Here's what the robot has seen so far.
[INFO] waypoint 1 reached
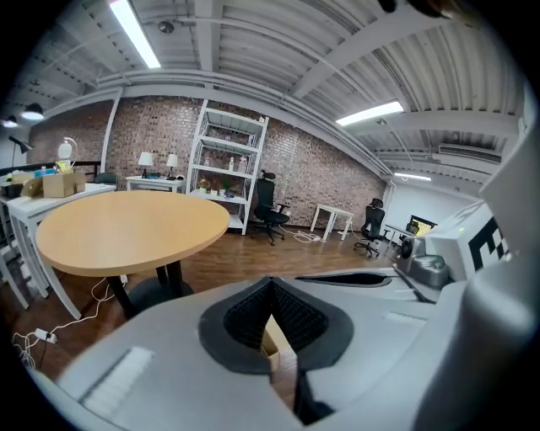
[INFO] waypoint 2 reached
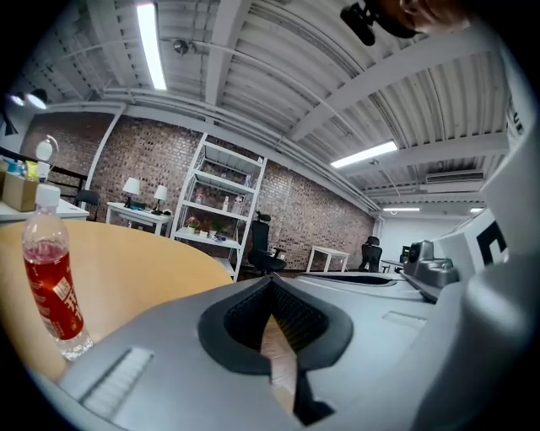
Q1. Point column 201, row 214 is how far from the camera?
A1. Approximately 2.10 metres.

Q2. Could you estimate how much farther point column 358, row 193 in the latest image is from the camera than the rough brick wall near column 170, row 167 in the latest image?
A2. Approximately 1.74 metres.

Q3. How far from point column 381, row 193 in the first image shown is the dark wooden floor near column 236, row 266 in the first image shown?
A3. Approximately 6.13 metres.

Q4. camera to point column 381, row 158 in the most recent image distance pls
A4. Approximately 1.90 metres.

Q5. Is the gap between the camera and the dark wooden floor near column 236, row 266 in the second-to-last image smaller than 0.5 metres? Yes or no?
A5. No.

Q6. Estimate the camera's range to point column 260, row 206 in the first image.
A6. Approximately 2.11 metres.

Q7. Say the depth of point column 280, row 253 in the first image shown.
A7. Approximately 1.88 metres.

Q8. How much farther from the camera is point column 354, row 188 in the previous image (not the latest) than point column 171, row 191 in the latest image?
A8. 1.82 metres.

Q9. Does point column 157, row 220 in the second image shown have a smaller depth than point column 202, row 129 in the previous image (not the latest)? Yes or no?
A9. Yes.

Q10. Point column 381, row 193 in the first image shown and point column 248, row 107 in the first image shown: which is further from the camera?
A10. Point column 381, row 193 in the first image shown.

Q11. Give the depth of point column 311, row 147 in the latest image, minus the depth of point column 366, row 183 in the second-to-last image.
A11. -1.16 metres.

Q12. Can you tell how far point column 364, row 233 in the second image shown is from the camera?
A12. Approximately 4.48 metres.

